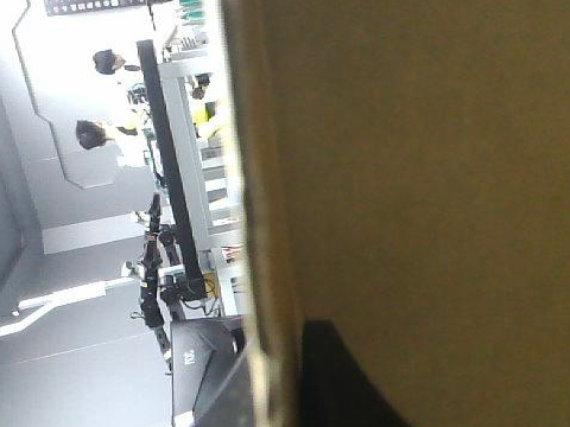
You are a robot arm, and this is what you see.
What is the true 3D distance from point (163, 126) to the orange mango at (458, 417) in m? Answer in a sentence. I can't answer that: there isn't an orange mango in the photo.
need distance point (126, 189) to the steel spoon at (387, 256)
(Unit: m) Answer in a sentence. I can't spot any steel spoon.
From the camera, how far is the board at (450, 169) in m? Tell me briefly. Estimated at 0.14 m.
